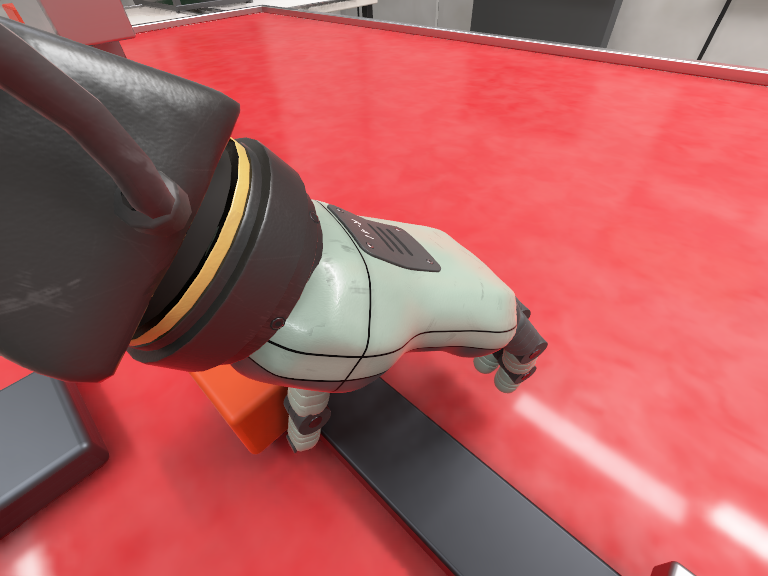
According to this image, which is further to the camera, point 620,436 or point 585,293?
point 585,293

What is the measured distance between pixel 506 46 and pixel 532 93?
42.3 centimetres

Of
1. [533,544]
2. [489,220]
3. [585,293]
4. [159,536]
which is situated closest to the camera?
[533,544]

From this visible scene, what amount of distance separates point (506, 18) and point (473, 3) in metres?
0.318

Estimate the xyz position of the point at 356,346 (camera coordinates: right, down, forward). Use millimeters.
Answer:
(-8, 16, 97)

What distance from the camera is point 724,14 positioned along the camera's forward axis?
2.137 m

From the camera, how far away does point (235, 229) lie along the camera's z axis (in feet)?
0.248

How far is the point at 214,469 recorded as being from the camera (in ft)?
0.823

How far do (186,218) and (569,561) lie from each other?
244 mm

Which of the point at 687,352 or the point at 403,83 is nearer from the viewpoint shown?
the point at 687,352

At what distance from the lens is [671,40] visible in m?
2.353

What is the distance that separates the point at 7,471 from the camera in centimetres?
22.6

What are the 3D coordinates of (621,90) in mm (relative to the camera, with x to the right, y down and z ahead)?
(524, -436, 783)

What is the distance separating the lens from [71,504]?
0.238m

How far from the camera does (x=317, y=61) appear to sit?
3.428 feet

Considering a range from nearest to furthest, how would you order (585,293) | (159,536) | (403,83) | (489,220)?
(159,536), (585,293), (489,220), (403,83)

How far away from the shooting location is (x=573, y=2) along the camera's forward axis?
2.400m

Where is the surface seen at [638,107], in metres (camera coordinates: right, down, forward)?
(0.508, -0.360, 0.709)

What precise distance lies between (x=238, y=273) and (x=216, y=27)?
6.293 ft

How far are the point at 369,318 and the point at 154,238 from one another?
2.17 inches

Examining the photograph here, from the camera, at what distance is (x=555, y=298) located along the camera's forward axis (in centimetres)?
35.5

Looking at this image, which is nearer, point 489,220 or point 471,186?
point 489,220

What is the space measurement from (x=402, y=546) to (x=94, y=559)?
0.616ft
